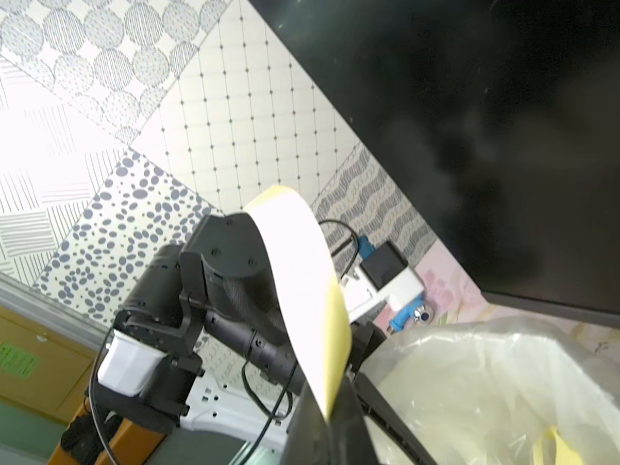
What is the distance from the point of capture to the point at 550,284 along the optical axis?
278 millimetres

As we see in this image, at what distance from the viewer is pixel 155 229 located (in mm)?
710

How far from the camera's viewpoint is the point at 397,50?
0.205 m

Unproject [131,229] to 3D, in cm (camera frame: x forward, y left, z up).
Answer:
(70.1, 35.2, 1.0)

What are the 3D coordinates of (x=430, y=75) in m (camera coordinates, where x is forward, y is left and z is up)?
(0.203, -0.074, 0.091)

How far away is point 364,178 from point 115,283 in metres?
0.557

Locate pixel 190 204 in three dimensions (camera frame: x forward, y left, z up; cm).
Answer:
(70.5, 23.8, 5.5)

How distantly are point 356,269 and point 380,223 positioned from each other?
0.538 metres

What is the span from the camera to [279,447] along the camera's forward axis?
51.8 cm

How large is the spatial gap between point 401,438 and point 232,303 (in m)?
0.138

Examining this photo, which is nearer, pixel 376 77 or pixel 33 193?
pixel 376 77

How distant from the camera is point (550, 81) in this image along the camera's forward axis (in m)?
0.161

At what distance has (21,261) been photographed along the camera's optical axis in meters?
0.682

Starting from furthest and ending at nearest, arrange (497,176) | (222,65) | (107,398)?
1. (222,65)
2. (107,398)
3. (497,176)

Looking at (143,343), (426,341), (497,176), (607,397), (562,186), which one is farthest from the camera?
(143,343)

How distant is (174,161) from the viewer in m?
0.672

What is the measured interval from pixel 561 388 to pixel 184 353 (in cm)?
28.2

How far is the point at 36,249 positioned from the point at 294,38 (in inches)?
26.73

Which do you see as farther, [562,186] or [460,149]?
[460,149]

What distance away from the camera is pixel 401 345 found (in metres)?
0.275

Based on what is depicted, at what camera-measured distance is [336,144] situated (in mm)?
724

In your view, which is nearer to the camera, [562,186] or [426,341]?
[562,186]

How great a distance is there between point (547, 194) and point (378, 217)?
1.935 ft
